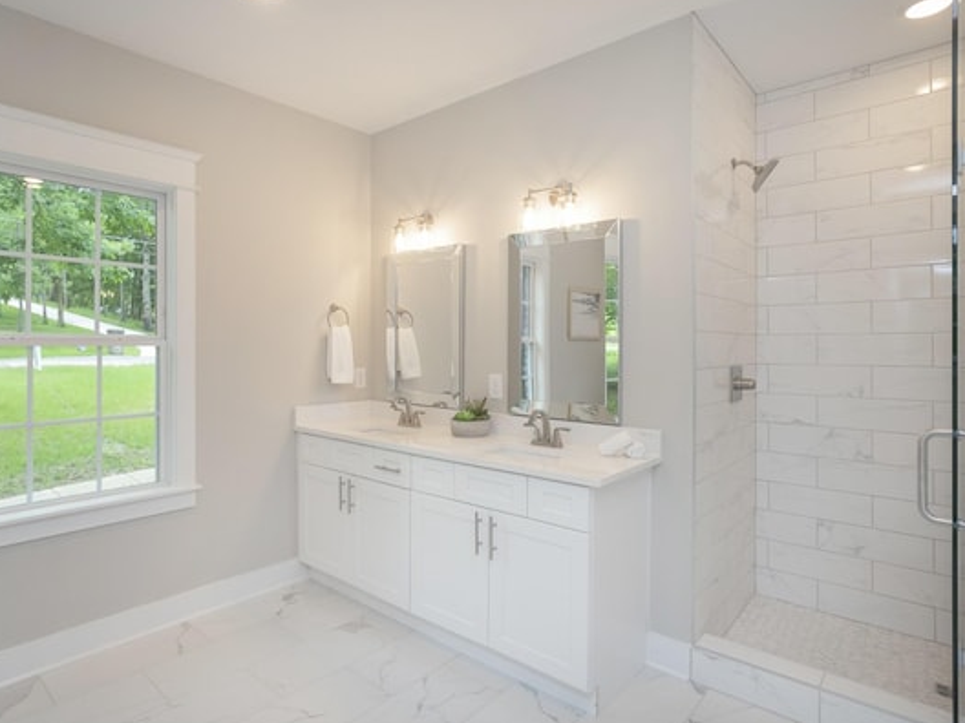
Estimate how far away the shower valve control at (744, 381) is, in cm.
264.3
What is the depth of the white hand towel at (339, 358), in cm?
336.7
